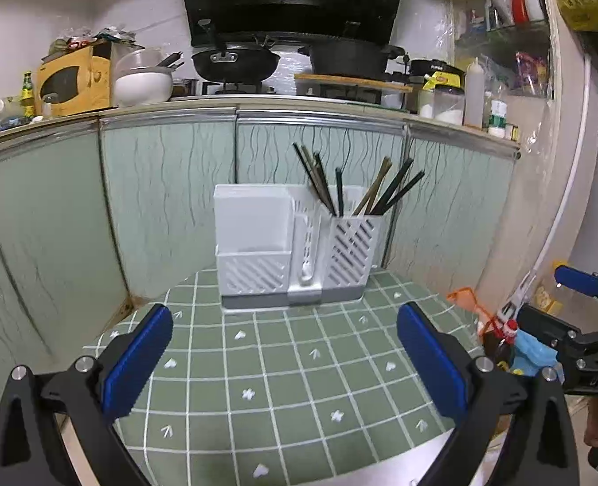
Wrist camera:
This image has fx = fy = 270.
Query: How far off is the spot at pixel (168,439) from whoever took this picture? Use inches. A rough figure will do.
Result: It's about 8 in away.
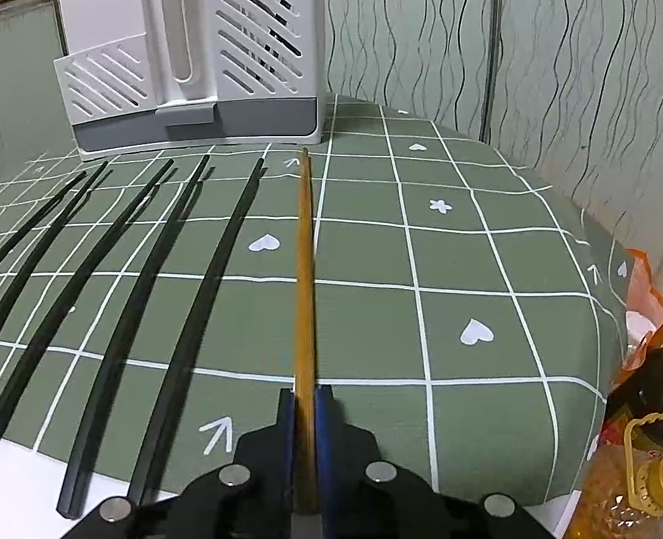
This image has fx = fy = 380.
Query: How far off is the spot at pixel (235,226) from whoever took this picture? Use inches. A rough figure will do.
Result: It's about 8 in away.
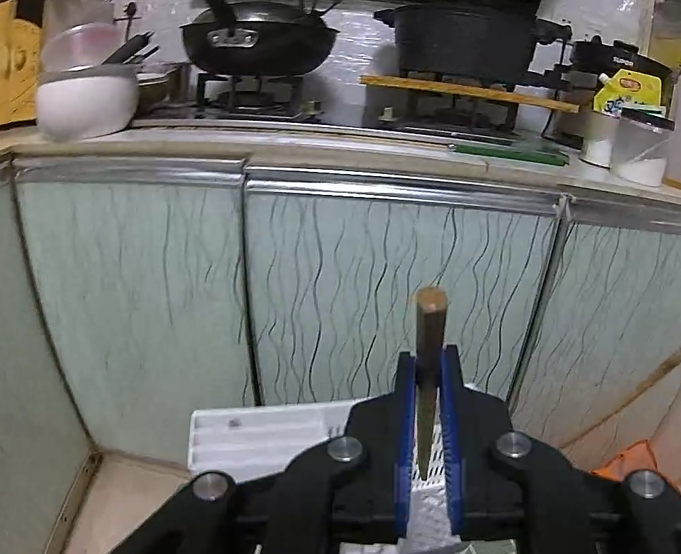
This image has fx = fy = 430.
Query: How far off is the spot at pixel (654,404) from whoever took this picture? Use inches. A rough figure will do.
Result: It's about 28 in away.
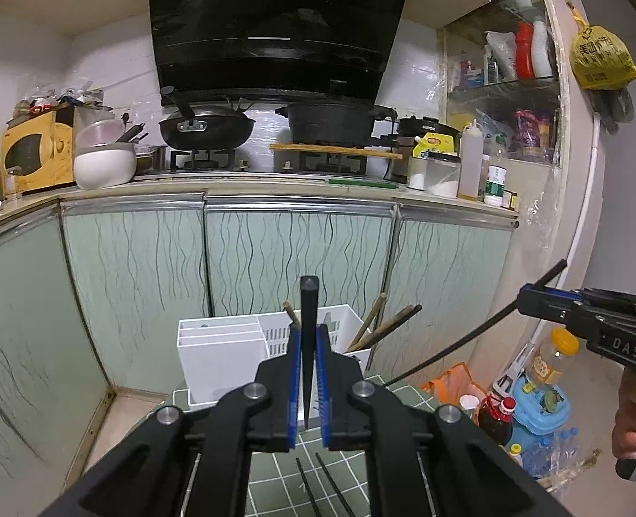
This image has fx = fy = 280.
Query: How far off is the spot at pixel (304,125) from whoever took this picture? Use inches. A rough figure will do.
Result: It's about 32 in away.
